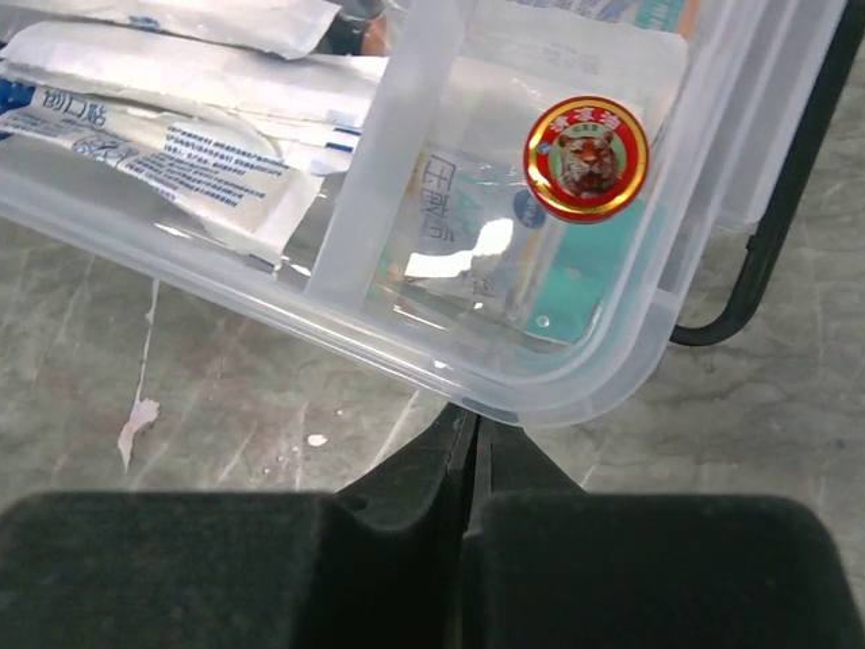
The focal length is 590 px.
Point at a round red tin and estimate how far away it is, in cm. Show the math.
Position in the image: (585, 141)
Edges: (585, 96), (585, 223)
Span in the image = 223 - 96 = 127 px
Physical span: about 2.5 cm
Depth = focal length * physical span / span in the image = 590 * 2.5 / 127 = 11.6 cm
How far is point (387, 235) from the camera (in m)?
0.121
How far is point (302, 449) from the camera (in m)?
0.245
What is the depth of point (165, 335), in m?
0.252
